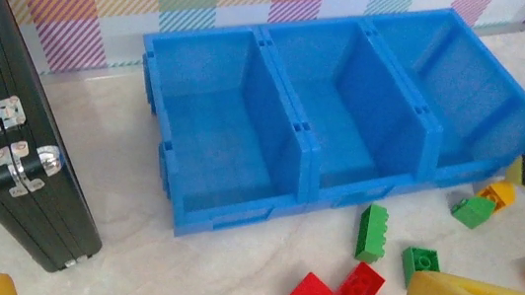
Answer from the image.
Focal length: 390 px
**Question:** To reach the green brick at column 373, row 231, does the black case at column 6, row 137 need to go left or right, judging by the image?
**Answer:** right

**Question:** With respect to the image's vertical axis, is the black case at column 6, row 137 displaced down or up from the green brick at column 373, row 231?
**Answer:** up

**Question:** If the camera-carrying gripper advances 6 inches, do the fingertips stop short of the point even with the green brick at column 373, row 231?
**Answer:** yes

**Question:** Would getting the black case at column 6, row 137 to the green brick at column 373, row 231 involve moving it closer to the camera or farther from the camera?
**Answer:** farther

